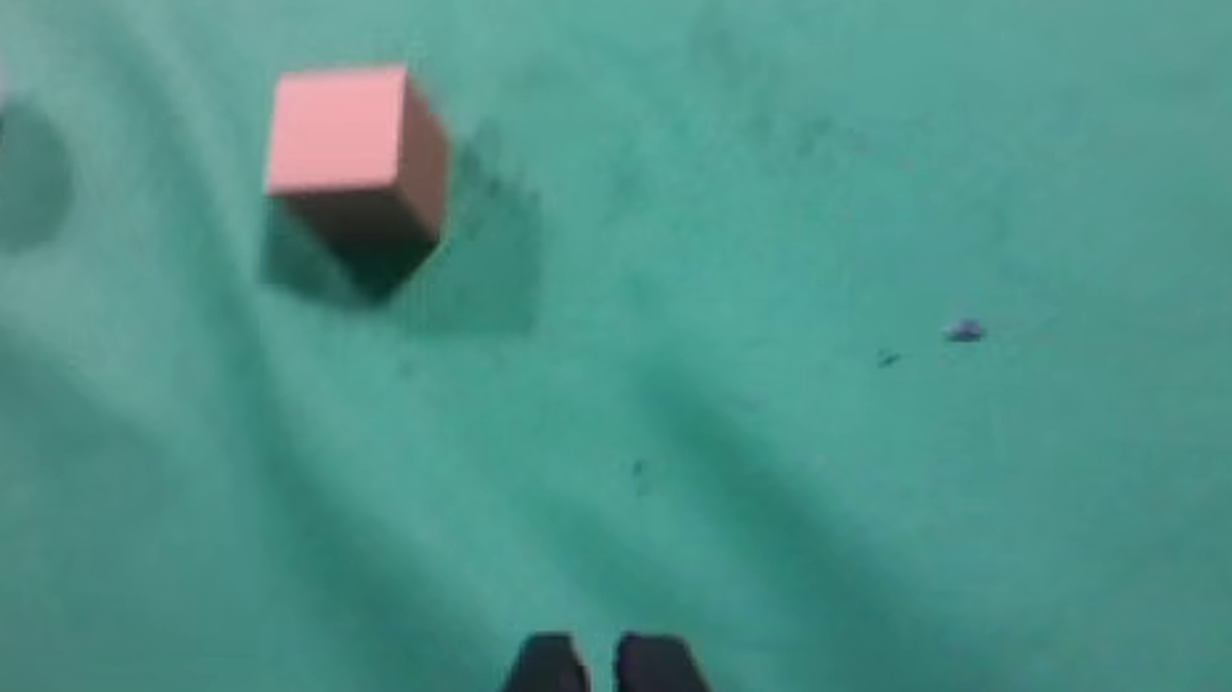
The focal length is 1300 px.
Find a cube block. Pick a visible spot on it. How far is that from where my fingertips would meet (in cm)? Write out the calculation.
Where the fingertips would meet: pixel (592, 636), depth ≈ 12.1 cm
Cube block: pixel (361, 147), depth ≈ 28.2 cm
Ahead = object depth - fingertip depth = 28.2 - 12.1 = 16.1 cm
Right of the fingertips ≈ -5.2 cm
Down from the fingertips ≈ -7.2 cm
Distance = √(ahead² + right² + down²) = √(16.1² + (-5.2)² + (-7.2)²) = 18.4 cm
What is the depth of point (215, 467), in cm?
29.8
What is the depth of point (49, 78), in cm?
35.0
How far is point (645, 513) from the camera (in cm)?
27.1
